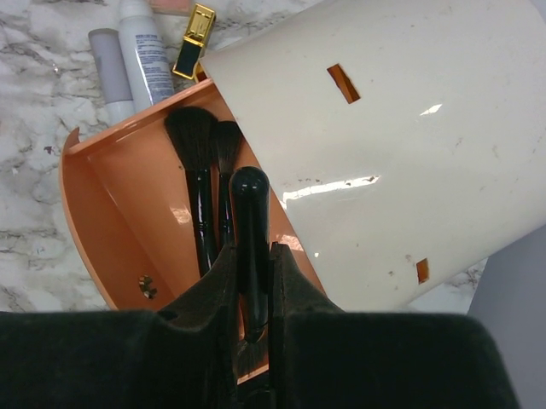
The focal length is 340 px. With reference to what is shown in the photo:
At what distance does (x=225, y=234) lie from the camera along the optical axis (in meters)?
0.227

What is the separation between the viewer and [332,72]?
6.55 inches

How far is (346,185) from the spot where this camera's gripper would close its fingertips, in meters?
0.052

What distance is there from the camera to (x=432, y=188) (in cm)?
17.0

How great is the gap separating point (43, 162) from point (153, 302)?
0.274 m

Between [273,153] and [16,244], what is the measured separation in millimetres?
390

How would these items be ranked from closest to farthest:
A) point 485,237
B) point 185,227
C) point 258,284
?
1. point 258,284
2. point 485,237
3. point 185,227

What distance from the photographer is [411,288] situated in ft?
0.646

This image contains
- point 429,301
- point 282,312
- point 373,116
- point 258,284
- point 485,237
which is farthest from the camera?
point 429,301

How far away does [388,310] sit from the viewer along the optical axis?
0.663 ft

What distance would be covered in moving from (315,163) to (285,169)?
15 millimetres

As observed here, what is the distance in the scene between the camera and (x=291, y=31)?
187mm

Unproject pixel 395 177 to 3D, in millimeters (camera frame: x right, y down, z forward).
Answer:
(59, -15, 166)

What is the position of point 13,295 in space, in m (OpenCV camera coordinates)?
(-0.320, 0.108, 0.402)

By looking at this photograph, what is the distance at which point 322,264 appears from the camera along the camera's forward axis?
169mm

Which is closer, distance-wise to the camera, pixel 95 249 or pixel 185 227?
pixel 95 249

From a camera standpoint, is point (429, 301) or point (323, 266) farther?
point (429, 301)

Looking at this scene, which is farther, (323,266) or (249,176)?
(323,266)

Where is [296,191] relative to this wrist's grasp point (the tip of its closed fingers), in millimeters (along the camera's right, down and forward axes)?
(16, -27, 12)

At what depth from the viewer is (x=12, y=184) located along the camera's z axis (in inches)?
14.85

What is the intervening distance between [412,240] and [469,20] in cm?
11.7

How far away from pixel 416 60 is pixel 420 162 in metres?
0.051

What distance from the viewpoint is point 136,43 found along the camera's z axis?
1.070ft

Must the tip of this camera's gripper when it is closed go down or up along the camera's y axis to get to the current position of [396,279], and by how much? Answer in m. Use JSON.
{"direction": "down", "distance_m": 0.021}

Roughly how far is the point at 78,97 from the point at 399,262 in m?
0.374

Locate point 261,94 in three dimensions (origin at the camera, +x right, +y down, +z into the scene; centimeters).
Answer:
(-0.7, -5.6, 16.6)

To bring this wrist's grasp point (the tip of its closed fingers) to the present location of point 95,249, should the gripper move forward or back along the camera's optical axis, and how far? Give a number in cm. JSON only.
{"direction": "forward", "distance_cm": 2.5}
